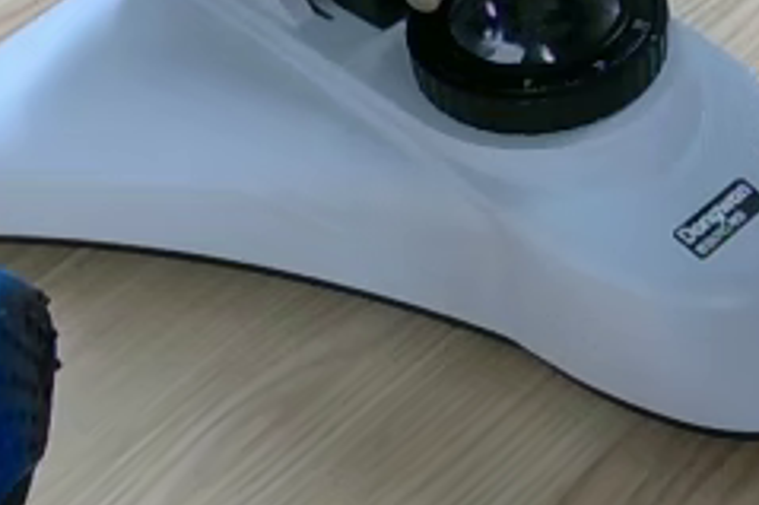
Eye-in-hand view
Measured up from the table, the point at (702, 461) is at 0.000 meters.
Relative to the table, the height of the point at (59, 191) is 0.036 meters.
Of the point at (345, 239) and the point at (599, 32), the point at (345, 239) is lower.
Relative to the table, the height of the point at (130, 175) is 0.045 meters.
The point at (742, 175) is 0.057 meters above the table.
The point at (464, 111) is 0.078 meters above the table.
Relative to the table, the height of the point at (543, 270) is 0.052 meters.
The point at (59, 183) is 0.039 meters above the table.
